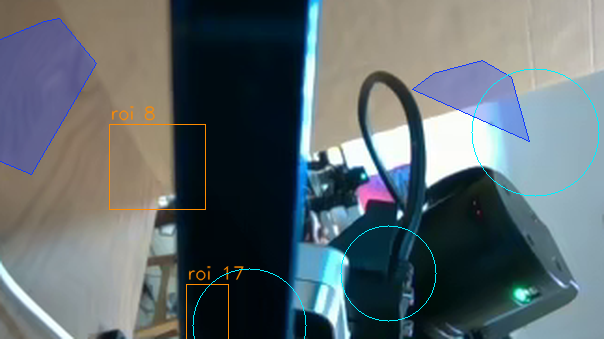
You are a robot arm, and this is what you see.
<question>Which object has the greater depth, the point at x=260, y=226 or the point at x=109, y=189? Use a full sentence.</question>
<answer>Out of the point at x=260, y=226 and the point at x=109, y=189, the one further from the camera is the point at x=109, y=189.</answer>
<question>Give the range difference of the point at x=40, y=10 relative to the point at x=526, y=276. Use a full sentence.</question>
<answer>Along the optical axis, the point at x=40, y=10 is offset behind the point at x=526, y=276 by 19.5 in.</answer>
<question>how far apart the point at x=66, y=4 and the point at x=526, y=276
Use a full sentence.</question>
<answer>Going straight from the point at x=66, y=4 to the point at x=526, y=276 covers 28.8 in.</answer>
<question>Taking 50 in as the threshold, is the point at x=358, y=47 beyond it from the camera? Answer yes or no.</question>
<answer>No</answer>
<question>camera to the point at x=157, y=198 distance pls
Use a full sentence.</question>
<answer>The range from the camera to the point at x=157, y=198 is 37.4 in.</answer>
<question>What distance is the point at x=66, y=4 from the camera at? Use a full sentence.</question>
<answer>In camera coordinates, the point at x=66, y=4 has a depth of 31.3 in.</answer>
